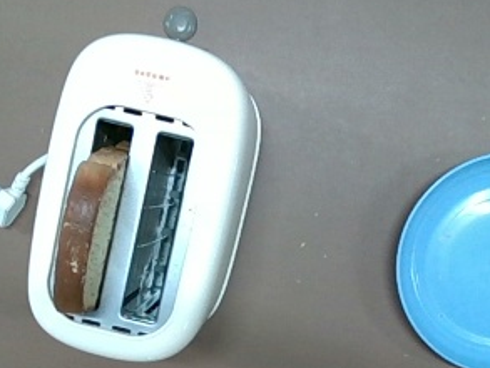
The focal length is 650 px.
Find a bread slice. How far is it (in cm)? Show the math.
Pixel: (94, 196)
Opposite edges: (70, 311), (104, 148)
Apparent size = sqrt((104 - 70)^2 + (311 - 148)^2) = 167 px
Physical size ≈ 10.7 cm
Distance = focal length * physical size / apparent size = 650 * 10.7 / 167 = 41.6 cm
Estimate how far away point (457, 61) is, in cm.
56.5
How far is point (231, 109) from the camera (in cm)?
42.8
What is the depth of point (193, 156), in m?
0.432
